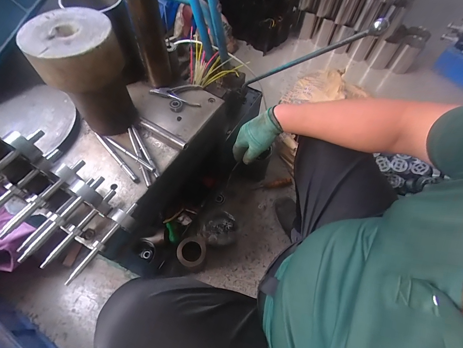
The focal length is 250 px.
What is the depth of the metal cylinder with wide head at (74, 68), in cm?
50.5
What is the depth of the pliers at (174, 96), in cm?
64.7
